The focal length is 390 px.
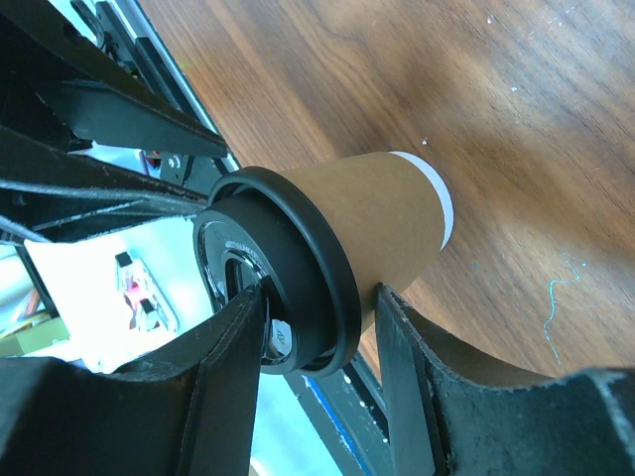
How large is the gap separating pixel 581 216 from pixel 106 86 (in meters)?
0.20

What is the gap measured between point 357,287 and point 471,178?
83 millimetres

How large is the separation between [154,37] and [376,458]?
0.44 metres

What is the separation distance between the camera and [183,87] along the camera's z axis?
356mm

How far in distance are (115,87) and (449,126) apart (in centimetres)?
14.5

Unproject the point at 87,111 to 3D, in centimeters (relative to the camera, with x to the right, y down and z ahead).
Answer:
(-10.7, -6.0, 17.5)

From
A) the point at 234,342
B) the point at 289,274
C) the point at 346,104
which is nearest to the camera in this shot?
the point at 234,342

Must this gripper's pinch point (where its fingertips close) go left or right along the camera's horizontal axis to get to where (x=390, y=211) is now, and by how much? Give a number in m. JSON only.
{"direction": "right", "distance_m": 0.027}

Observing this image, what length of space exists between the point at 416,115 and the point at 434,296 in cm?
9.9

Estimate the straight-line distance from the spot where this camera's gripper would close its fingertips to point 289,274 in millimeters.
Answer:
27

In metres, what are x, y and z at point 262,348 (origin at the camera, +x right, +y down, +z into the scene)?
(-0.022, 0.036, 0.135)

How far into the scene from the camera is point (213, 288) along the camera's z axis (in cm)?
17.2

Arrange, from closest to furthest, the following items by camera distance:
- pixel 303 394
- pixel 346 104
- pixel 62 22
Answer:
1. pixel 62 22
2. pixel 346 104
3. pixel 303 394

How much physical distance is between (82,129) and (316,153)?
0.13 meters

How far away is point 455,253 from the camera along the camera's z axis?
0.649 ft

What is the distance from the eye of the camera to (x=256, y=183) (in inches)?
5.35

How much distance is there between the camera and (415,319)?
10.7 centimetres

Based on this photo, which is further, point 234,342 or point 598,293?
point 598,293

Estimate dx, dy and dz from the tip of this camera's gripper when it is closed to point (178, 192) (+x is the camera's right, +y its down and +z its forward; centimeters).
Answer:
(-6.6, -4.1, 2.9)

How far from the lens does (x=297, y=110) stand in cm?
24.8

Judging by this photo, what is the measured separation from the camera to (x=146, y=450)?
0.06m

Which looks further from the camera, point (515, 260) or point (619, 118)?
point (515, 260)

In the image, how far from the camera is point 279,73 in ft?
0.81

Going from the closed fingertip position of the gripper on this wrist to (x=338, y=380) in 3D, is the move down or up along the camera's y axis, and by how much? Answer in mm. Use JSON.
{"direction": "down", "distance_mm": 101}

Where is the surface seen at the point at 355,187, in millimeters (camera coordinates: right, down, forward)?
(12, -22, 151)

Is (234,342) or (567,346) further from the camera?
(567,346)

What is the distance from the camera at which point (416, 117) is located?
0.18 m
